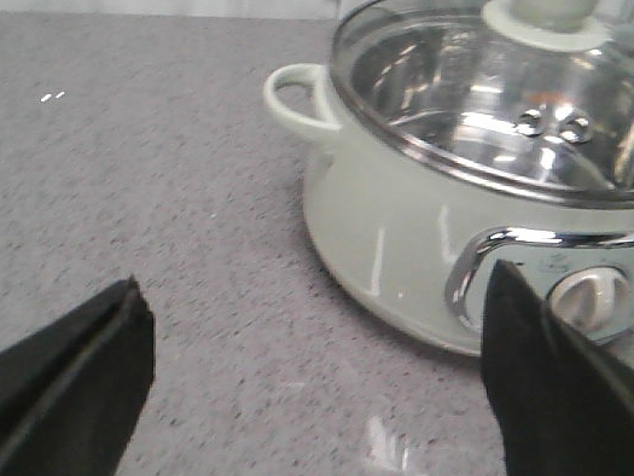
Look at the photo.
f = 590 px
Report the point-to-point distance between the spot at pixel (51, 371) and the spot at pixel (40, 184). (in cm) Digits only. 41.1
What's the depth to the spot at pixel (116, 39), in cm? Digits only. 62.9
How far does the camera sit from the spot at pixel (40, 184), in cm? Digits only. 45.0
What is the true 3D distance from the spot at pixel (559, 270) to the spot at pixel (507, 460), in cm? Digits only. 19.1
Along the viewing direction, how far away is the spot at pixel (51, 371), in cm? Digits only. 8.1
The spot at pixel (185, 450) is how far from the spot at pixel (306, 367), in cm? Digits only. 7.8
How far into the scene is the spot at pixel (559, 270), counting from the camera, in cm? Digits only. 27.7
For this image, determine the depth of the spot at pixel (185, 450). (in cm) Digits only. 30.9
